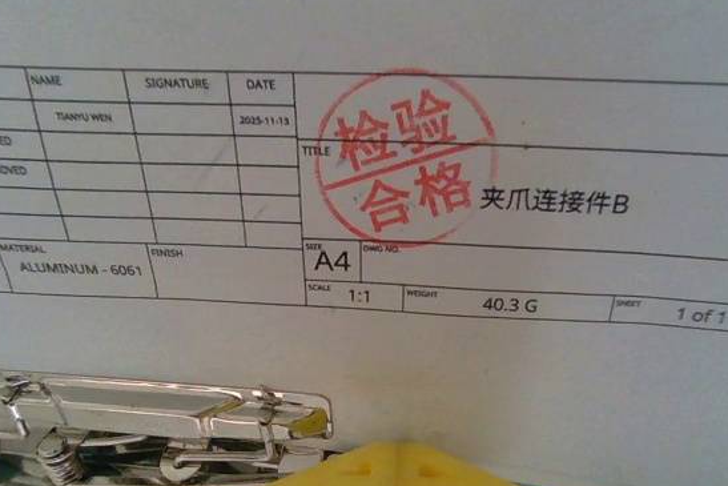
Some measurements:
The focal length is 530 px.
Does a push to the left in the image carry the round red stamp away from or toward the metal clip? toward
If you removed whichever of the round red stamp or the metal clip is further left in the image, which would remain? the round red stamp
